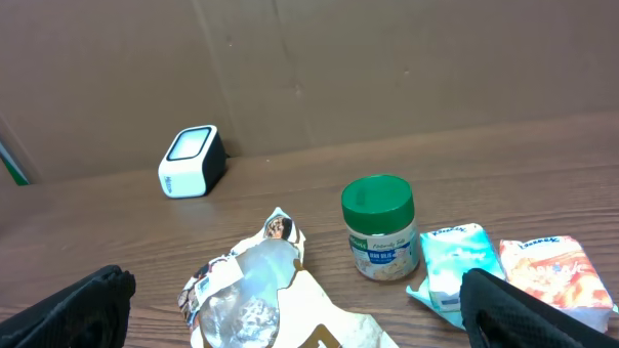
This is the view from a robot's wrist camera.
Tell me the along-axis distance from the gripper's tips to the snack bag at x=547, y=266. Use cm. Round it.
roughly 11 cm
Tell me the along-axis distance from the gripper's tips to the green lid. Use cm. Round it.
roughly 19 cm
Where does the snack bag at x=547, y=266 sit, left or right, with respect to the gripper?
right
